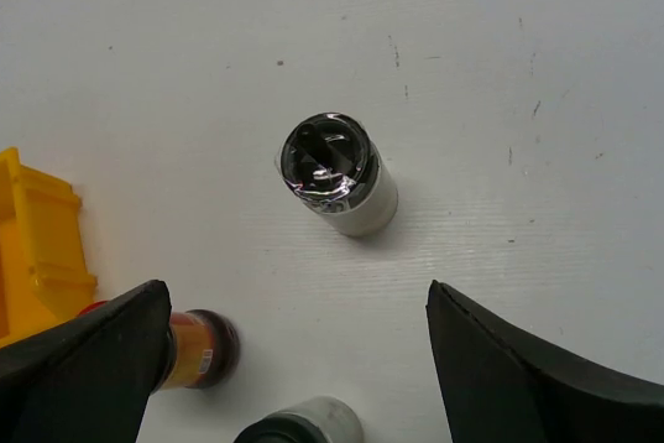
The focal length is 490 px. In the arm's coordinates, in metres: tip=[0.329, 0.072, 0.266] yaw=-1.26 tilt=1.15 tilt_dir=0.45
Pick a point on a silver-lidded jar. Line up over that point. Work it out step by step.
Silver-lidded jar: at (333, 168)
Spot straight below the gripper: (406, 331)
Offset right in the picture ≈ -0.028 m
Offset up in the picture ≈ 0.096 m
Picture right, in the arm's axes = (cos(yaw), sin(yaw)) = (cos(-1.26), sin(-1.26)) = (0.306, -0.952)
Picture up, in the arm's axes = (-sin(yaw), cos(yaw)) = (0.952, 0.306)
Move = offset right * picture right + offset up * picture up = -0.028 * (0.306, -0.952) + 0.096 * (0.952, 0.306) = (0.083, 0.056) m
Target = tip + move = (0.329, 0.072) + (0.083, 0.056) = (0.412, 0.128) m
Length of the move = sqrt(0.083^2 + 0.056^2) = 0.100 m
Lined up before moving (within 0.02 m)? 0.100 >= 0.02, so no
